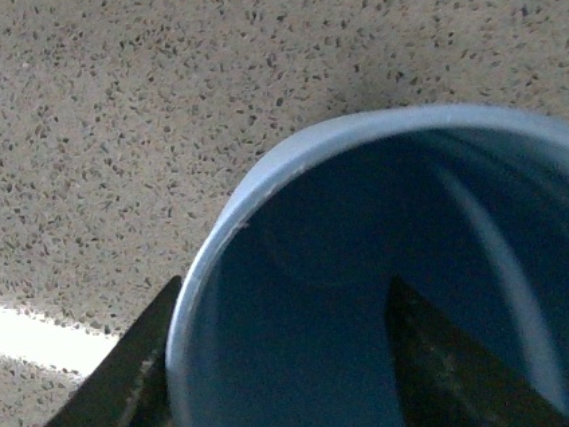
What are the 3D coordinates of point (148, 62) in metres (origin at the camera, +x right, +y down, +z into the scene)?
(-0.048, -0.053, 0.181)

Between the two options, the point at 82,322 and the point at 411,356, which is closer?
the point at 411,356

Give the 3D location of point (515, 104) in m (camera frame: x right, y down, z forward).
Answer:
(0.074, -0.035, 0.177)

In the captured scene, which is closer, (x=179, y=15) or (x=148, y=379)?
(x=148, y=379)

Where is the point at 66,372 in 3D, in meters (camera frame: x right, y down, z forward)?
(-0.083, 0.061, 0.199)

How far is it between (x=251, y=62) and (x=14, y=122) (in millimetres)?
91

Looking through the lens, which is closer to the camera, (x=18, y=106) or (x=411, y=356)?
(x=411, y=356)

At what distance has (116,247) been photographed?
7.54 inches

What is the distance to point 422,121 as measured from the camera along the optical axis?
0.233ft

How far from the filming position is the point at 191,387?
0.08 meters

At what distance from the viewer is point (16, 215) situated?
0.19m

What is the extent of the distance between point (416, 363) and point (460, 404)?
1.2 centimetres

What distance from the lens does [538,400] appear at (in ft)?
0.24

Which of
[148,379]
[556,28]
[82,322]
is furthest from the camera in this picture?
[82,322]

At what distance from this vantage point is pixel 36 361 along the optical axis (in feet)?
0.66

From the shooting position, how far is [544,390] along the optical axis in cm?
10.8

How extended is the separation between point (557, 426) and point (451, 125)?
0.128 ft

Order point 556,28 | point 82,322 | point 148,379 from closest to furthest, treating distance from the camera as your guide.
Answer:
point 148,379, point 556,28, point 82,322

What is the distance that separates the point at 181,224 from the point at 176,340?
0.12m

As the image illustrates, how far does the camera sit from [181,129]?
0.18 metres

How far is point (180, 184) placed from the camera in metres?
0.19

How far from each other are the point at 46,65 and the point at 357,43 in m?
0.11

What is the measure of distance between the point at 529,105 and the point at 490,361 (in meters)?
0.12
